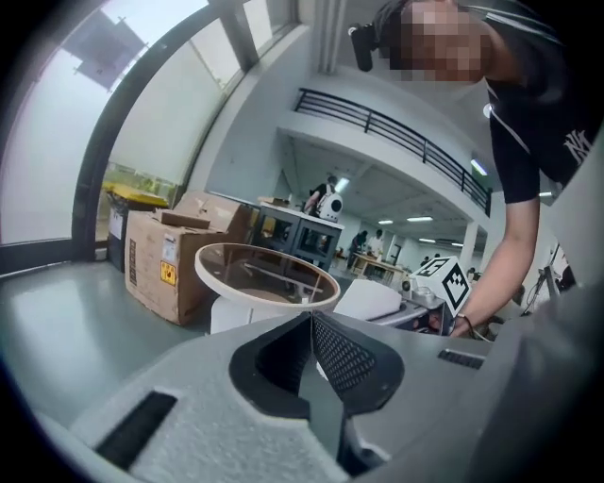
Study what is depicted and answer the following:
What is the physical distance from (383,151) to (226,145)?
268.9 centimetres

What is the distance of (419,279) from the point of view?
192mm

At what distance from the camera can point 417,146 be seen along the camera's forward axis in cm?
247.7

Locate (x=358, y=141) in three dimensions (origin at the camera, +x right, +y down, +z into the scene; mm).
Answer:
(975, -1898, 2323)

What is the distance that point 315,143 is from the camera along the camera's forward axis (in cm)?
299.6

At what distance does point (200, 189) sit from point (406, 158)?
350.2 cm

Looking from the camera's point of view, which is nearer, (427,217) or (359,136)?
(359,136)

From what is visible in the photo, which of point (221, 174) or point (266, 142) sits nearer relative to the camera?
point (221, 174)

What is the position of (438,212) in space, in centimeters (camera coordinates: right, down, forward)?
(420.5, -91.6, 358.4)

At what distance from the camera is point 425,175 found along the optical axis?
2.358 m

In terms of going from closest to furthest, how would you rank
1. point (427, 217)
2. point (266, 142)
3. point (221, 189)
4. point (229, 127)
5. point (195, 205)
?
point (195, 205), point (229, 127), point (221, 189), point (266, 142), point (427, 217)

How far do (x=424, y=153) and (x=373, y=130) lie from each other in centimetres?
135.9

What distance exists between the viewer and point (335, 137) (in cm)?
232.4

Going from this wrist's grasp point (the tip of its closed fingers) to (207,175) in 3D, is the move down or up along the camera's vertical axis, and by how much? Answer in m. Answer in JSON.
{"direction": "up", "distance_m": 0.745}

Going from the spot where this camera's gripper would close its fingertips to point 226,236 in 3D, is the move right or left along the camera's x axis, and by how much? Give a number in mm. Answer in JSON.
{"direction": "left", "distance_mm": 520}

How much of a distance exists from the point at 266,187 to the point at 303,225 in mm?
2352

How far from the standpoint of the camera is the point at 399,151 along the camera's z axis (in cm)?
230.6

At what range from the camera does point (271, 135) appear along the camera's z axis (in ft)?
7.452

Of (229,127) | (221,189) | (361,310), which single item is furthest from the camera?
(221,189)

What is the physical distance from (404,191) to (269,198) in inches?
153.90

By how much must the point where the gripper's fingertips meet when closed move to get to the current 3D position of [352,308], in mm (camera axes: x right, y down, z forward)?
(56, 40, 75)

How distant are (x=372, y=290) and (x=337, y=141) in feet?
9.624

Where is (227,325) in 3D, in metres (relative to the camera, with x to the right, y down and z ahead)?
(-0.313, 0.337, 0.477)

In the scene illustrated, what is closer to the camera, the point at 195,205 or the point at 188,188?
the point at 195,205

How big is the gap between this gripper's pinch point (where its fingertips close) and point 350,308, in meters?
0.101

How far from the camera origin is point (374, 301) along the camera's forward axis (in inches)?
7.04

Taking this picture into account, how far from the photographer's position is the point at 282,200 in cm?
124.5
